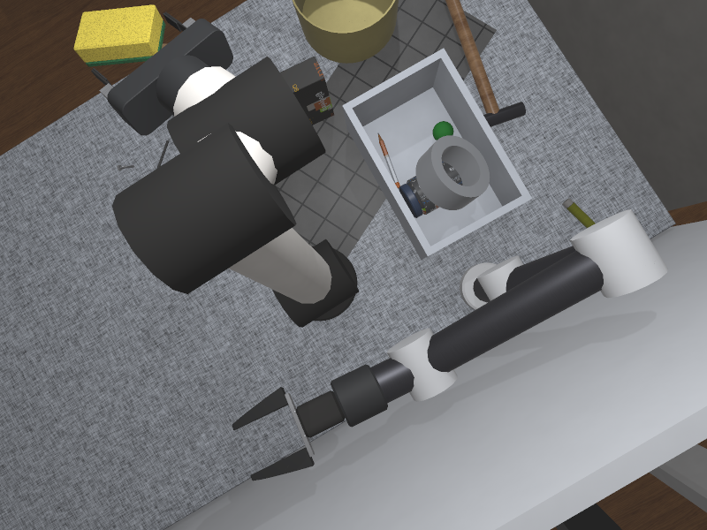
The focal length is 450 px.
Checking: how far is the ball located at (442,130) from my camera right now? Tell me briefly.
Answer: Estimated at 85 cm.
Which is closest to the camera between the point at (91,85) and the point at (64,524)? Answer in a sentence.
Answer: I'd say the point at (64,524).
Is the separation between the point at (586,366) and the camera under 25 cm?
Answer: no
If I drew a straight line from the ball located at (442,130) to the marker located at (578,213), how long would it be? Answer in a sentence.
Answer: It's about 30 cm.
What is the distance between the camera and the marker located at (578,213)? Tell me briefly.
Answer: Maybe 86 cm.
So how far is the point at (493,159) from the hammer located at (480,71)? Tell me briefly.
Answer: 20 cm or so.
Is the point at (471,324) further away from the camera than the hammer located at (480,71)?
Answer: no
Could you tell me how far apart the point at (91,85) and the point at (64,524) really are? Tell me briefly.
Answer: Estimated: 172 cm.
